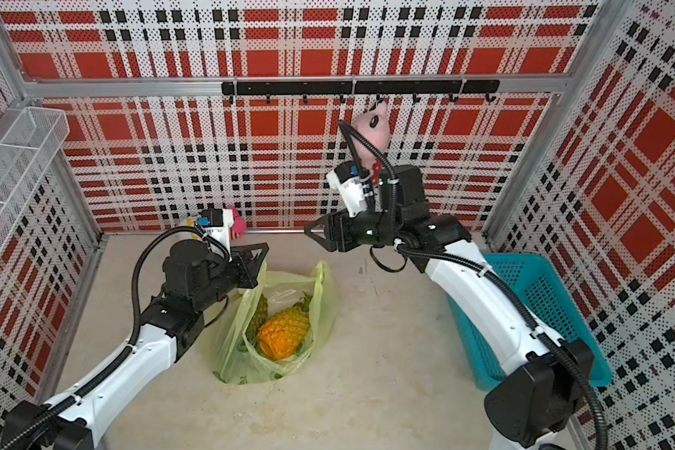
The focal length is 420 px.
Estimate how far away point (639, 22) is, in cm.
76.6
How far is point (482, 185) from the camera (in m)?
1.160
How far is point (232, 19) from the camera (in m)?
0.826
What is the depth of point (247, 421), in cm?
88.6
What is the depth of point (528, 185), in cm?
110.1
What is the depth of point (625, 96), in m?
0.797
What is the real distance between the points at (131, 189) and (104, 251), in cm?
20.3
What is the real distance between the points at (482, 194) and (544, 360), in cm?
82.4
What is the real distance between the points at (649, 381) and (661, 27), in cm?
62.1
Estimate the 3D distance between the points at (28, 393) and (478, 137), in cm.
123.4
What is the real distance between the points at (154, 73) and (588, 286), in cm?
104.4
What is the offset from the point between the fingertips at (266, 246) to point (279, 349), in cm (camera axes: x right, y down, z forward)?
2.6, 21.9, 12.1
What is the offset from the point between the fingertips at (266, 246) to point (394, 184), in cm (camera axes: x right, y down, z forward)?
19.5, -8.1, -16.7
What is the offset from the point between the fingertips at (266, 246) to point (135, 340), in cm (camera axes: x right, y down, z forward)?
-17.0, 14.2, -22.9
